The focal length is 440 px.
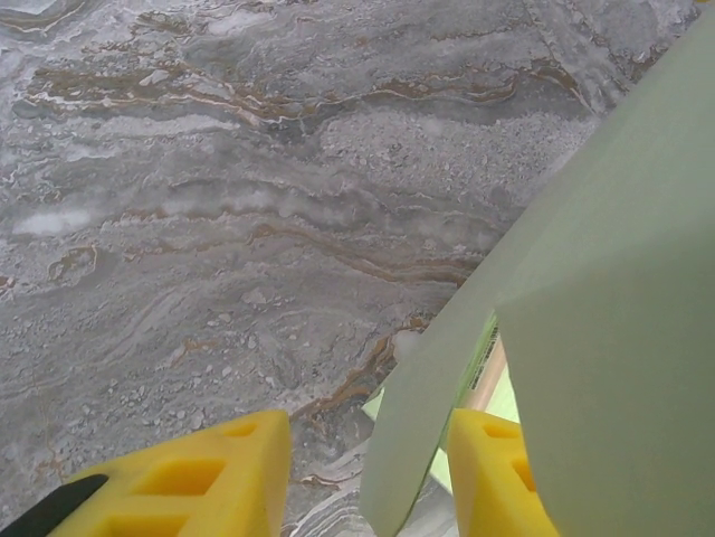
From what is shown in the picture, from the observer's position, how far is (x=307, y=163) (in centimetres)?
23.3

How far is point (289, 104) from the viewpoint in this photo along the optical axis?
246 millimetres

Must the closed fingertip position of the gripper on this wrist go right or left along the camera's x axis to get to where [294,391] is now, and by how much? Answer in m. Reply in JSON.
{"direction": "left", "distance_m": 0.031}

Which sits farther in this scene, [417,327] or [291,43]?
[291,43]

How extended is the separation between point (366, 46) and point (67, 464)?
26.3cm

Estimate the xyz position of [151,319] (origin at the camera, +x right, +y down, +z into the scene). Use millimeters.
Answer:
(-95, 22, 195)

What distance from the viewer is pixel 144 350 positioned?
0.622 ft

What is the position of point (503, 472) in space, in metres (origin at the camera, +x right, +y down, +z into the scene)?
(0.021, 0.030, 0.064)

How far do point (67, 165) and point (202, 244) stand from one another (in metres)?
0.08

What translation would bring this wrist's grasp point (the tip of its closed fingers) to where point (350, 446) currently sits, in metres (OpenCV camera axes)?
(-0.007, 0.039, 0.090)

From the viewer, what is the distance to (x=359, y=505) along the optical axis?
0.17 meters

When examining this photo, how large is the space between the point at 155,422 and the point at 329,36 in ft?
0.77

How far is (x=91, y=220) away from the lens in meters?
0.21

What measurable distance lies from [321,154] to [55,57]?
161 millimetres

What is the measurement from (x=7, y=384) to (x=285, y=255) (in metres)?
0.13

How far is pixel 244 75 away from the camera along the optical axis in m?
0.25

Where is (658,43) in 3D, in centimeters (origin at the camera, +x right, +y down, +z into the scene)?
(20.1, -15.3, 29.4)

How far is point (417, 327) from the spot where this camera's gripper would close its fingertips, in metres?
0.12

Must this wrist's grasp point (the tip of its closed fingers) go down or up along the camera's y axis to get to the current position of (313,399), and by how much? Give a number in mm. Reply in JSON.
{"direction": "down", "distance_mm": 21}

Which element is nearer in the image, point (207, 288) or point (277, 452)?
point (277, 452)

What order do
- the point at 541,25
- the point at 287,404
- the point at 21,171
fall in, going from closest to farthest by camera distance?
the point at 287,404, the point at 21,171, the point at 541,25

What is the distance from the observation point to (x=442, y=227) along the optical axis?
22.6cm

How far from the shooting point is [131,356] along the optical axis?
188mm

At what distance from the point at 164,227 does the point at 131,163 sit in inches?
1.65

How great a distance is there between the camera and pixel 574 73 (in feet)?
0.91

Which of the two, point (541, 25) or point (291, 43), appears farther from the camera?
point (541, 25)

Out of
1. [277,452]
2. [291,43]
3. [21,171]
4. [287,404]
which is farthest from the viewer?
[291,43]
